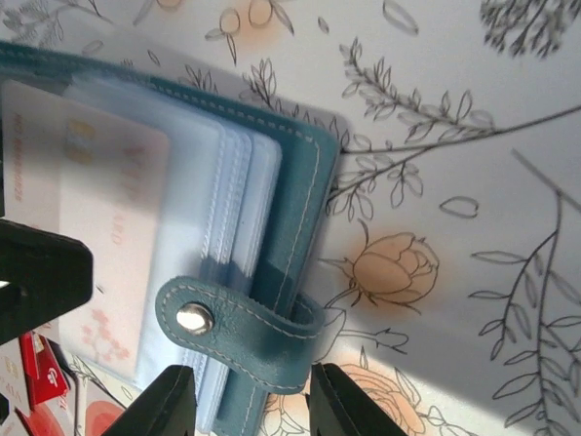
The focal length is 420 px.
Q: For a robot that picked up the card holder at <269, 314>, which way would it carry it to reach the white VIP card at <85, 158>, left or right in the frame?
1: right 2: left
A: 2
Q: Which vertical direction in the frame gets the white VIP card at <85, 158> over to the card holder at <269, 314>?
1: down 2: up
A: 1
